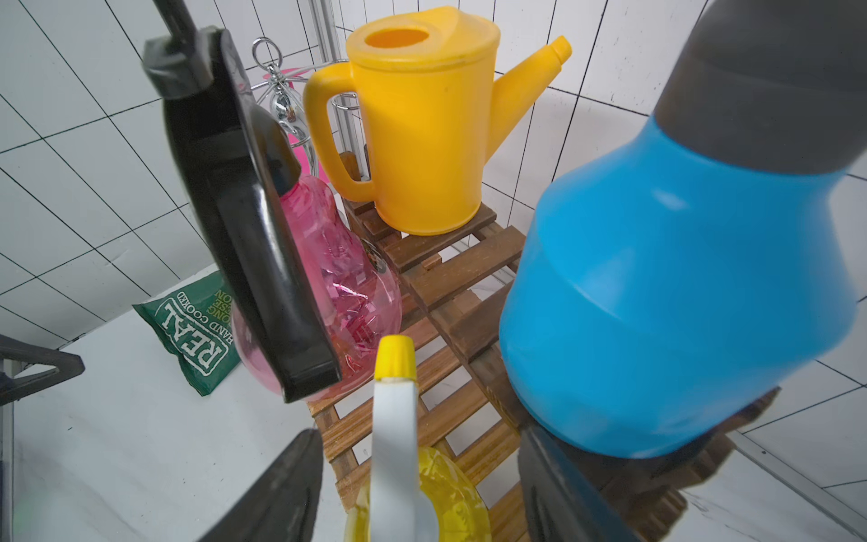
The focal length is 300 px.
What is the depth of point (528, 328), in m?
0.12
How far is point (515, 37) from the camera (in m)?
0.37
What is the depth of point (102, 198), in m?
0.51
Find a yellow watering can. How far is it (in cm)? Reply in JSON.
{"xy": [423, 130], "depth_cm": 18.9}
